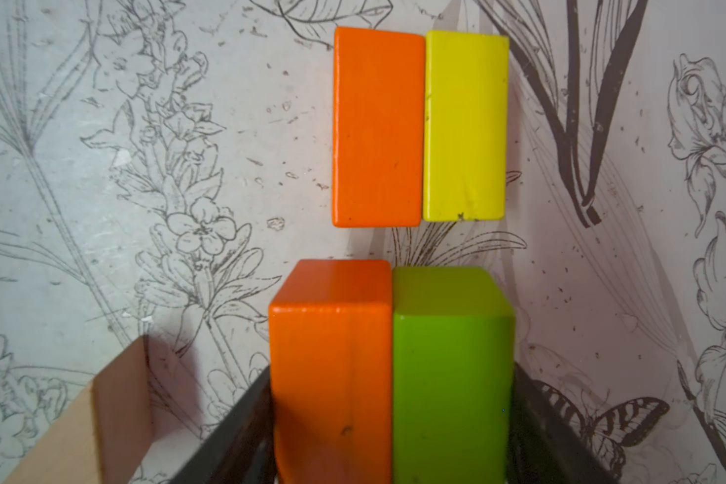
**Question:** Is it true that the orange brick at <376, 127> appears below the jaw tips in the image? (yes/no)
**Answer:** no

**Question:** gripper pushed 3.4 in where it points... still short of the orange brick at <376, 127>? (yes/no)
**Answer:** no

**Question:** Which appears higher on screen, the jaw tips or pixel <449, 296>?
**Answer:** pixel <449, 296>

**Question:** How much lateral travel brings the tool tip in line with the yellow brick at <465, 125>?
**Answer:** right 1 in

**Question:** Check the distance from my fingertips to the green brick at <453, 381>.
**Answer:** 1 in

